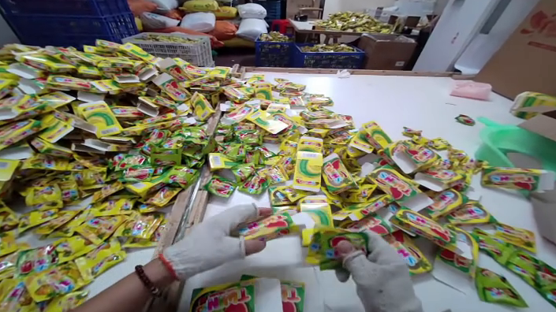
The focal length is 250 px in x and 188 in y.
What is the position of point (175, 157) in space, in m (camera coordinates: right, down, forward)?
(-0.217, 0.001, 0.529)

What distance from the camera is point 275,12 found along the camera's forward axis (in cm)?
390.6

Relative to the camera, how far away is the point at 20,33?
1.804m

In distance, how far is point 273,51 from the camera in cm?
286.7

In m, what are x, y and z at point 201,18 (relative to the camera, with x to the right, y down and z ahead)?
(-1.018, -2.423, 2.991)

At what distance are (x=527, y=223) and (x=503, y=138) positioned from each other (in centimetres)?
32.4

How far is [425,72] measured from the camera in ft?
3.999

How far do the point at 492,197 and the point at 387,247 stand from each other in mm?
428

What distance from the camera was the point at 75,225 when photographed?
454 mm

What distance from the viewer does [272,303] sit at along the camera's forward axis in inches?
13.73

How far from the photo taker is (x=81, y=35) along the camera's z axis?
5.807 ft

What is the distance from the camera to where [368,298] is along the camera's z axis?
282mm

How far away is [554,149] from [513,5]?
2.935 feet

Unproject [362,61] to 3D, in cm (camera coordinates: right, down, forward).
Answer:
(92.6, -138.3, 256.3)

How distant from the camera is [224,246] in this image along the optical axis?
31.4cm

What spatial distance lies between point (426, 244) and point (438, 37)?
62.79 inches

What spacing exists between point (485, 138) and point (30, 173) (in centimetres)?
105.4
